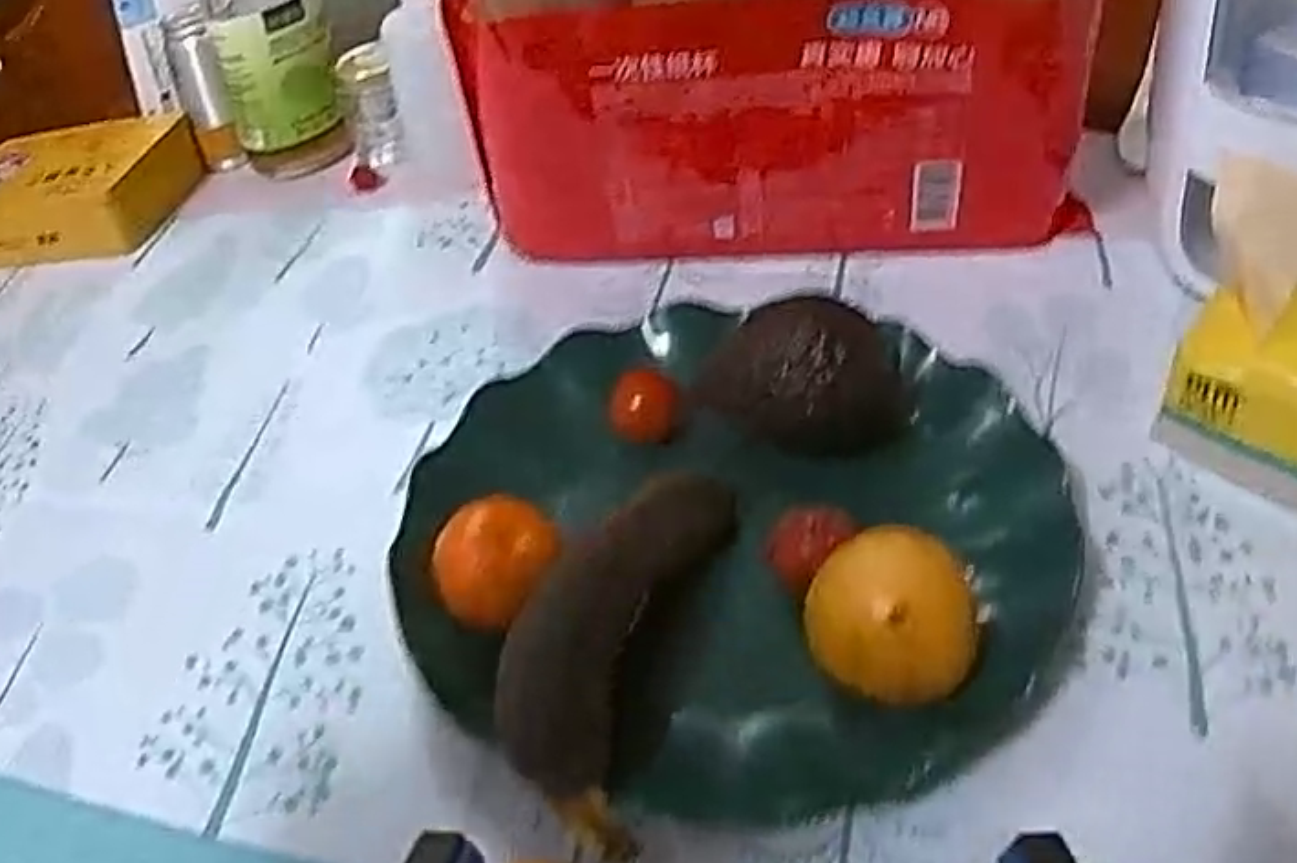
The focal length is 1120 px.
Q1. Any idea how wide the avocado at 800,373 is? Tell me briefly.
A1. The width of the avocado at 800,373 is 7.1 centimeters.

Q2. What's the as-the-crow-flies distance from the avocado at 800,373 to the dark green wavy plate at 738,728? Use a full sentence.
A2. Between the avocado at 800,373 and the dark green wavy plate at 738,728, the distance is 13.2 centimeters.

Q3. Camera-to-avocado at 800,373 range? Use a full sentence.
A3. The distance between the lens and the avocado at 800,373 is 40.0 centimeters.

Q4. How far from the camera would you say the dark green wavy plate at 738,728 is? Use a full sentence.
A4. The estimated depth of the dark green wavy plate at 738,728 from the camera is 35.2 centimeters.

